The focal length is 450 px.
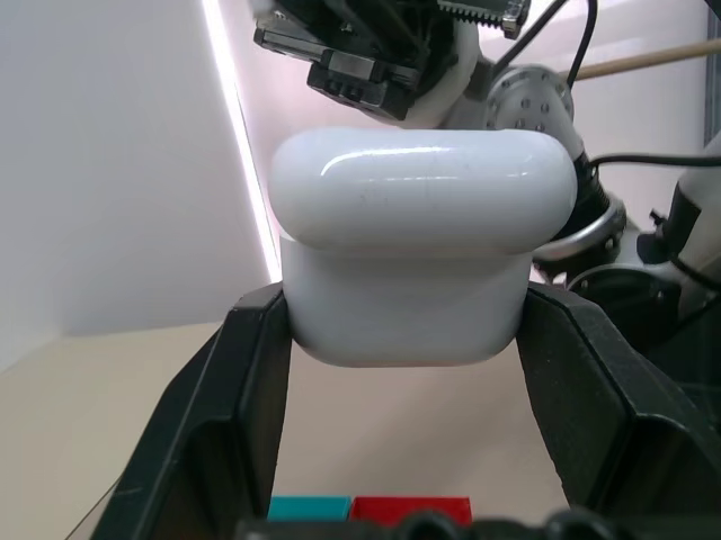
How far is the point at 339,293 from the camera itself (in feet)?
0.278

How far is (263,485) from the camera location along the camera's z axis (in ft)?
0.225

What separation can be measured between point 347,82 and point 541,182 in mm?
98

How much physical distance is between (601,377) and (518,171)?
3.3 cm

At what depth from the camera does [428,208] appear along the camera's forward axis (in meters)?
0.070

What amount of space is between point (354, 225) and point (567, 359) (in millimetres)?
41

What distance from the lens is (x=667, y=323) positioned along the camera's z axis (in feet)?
0.950

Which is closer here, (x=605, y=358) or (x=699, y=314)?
(x=605, y=358)

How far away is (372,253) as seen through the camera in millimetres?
76

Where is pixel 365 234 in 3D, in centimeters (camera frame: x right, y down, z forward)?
(0.1, -0.6, 7.2)

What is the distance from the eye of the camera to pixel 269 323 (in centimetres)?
7.9

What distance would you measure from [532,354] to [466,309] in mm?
16

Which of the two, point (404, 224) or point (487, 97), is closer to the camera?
point (404, 224)

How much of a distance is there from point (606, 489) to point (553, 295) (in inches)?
1.34

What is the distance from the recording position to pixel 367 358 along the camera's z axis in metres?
0.092

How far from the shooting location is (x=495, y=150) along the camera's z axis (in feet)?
0.232

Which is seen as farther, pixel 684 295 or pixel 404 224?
pixel 684 295

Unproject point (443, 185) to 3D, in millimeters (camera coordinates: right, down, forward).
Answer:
(13, -14, 69)

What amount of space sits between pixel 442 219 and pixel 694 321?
0.308 metres

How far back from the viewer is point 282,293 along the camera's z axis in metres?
0.092

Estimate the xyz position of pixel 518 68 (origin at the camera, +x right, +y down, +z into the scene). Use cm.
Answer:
(9.2, -11.9, 25.5)
